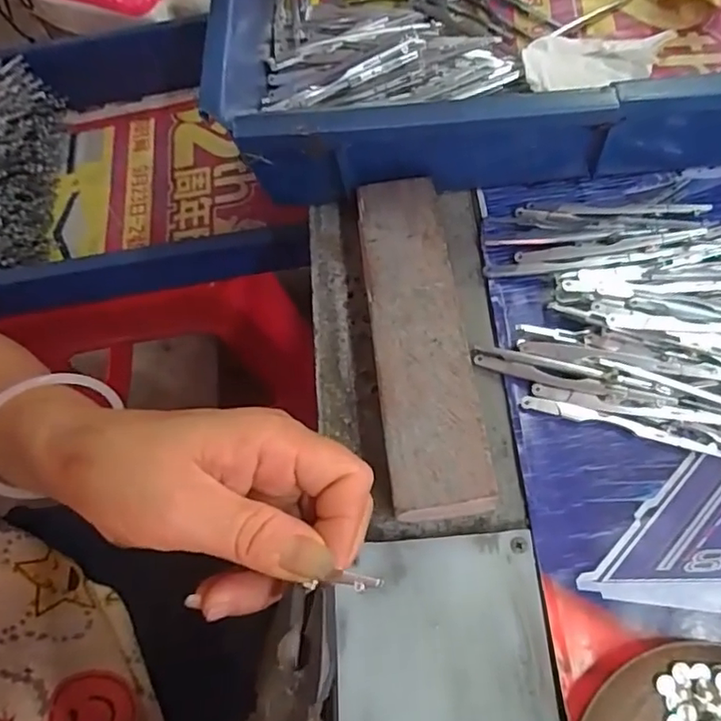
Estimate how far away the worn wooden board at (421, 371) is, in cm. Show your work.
Edges: (405, 180), (449, 521)
True span ≈ 18.3 cm
Apparent span = √((449 − 405)² + (521 − 180)²) = 344 px
Focal length ≈ 570 px
Depth = focal length × true span / apparent span = 570 × 18.3 / 344 = 30.3 cm
